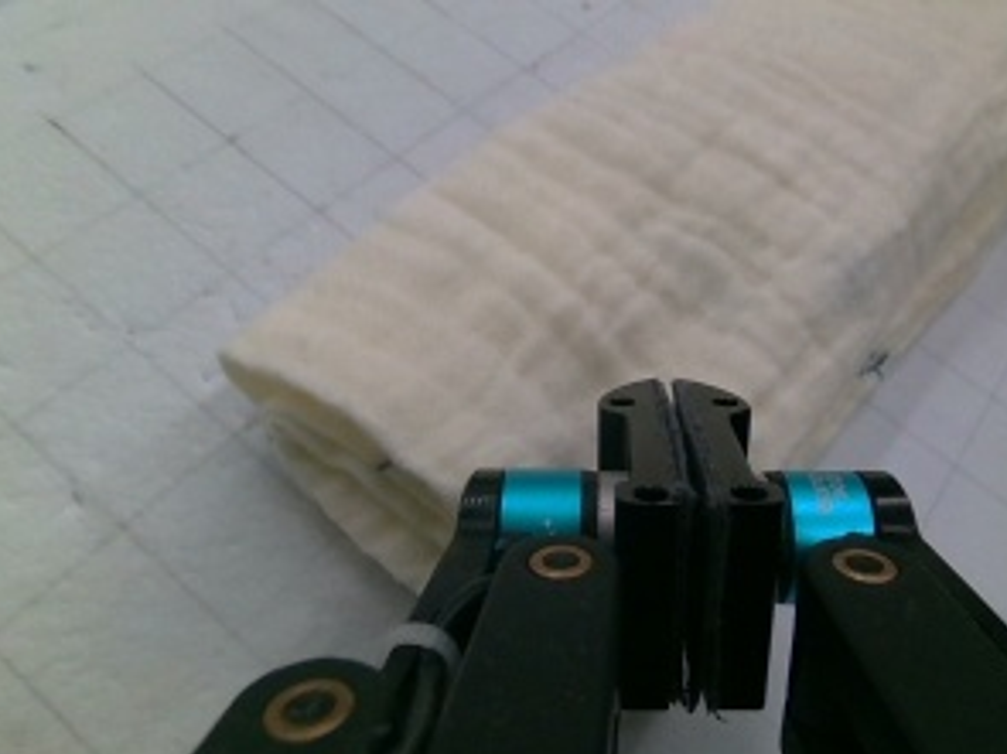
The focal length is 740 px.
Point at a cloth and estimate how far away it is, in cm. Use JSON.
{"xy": [691, 220], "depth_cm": 11.9}
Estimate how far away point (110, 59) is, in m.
0.145
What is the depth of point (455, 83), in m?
0.160
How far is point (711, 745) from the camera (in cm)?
10.8
